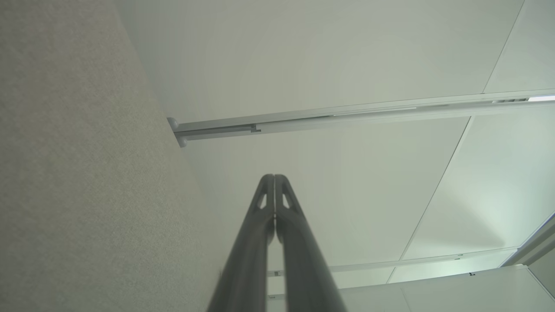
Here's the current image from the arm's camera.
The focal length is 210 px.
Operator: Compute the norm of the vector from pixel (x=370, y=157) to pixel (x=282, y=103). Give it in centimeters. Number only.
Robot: 40.8
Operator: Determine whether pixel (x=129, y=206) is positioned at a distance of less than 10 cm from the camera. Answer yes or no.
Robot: no
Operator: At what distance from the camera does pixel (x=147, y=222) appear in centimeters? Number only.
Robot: 25.5
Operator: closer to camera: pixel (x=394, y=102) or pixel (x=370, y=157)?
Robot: pixel (x=394, y=102)
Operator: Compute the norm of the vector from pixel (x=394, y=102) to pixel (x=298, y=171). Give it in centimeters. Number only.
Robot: 40.5
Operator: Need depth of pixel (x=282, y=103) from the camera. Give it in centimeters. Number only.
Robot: 66.3
